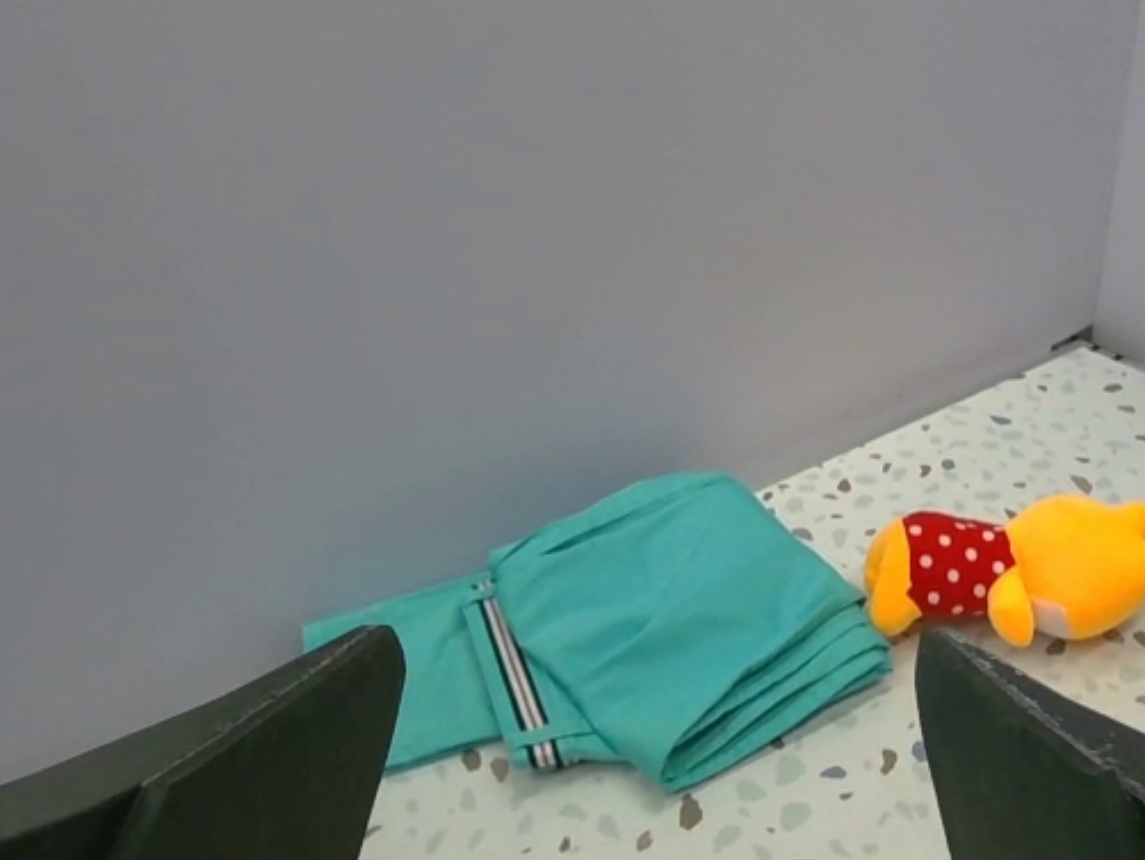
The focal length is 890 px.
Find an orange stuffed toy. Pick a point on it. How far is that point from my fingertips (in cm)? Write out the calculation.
Where the fingertips would meet: pixel (656, 654), depth ≈ 14.8 cm
Orange stuffed toy: pixel (1073, 566), depth ≈ 56.8 cm
Forward = object depth − fingertip depth = 56.8 − 14.8 = 42.0 cm
Right of the fingertips ≈ 24.4 cm
Down from the fingertips ≈ 1.4 cm
Distance = √(forward² + right² + down²) = √(42.0² + 24.4² + 1.4²) = 48.6 cm
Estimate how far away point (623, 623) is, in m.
0.61
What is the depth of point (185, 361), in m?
0.55
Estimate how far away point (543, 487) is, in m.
0.72
